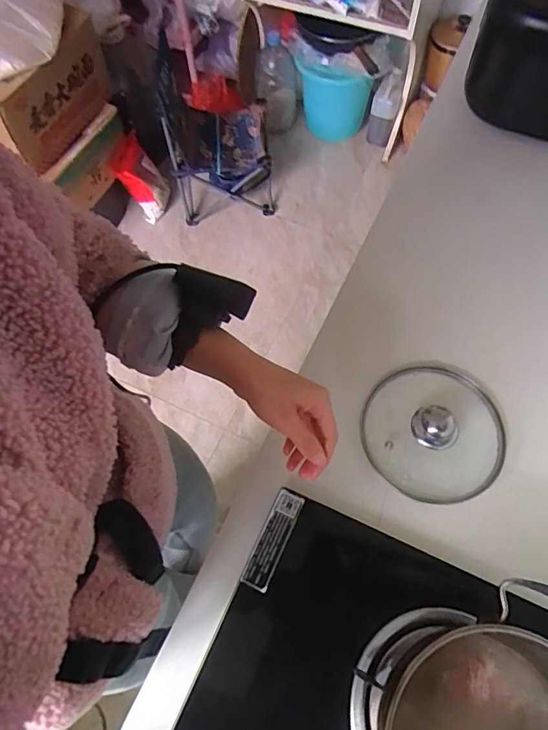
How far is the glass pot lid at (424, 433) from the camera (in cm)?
58.6
